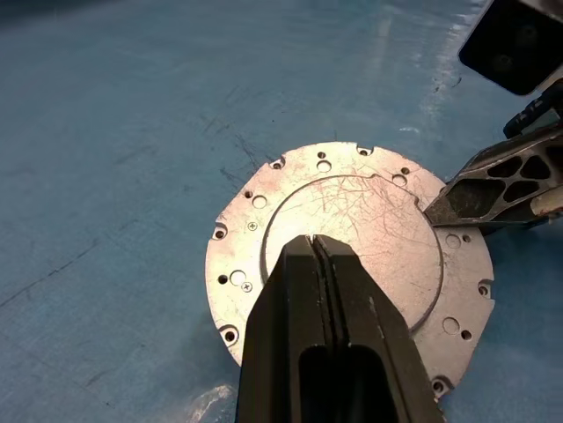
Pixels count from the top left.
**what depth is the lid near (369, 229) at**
4.5 inches

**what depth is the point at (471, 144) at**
9.6 inches

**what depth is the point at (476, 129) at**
10.2 inches

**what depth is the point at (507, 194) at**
4.6 inches

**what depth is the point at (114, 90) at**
11.5 inches

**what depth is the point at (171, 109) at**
10.7 inches

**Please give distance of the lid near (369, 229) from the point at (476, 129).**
7.9 inches

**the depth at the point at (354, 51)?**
14.6 inches

